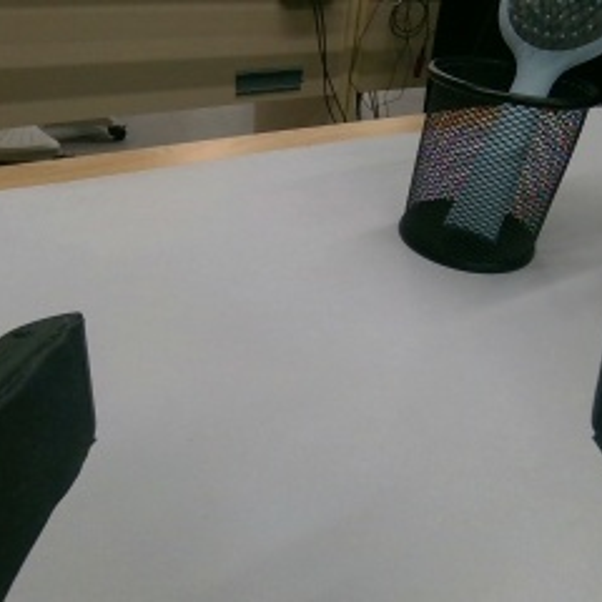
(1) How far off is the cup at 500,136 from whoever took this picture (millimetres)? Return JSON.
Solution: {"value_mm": 271}
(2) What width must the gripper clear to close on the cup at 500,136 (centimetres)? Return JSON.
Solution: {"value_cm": 8}
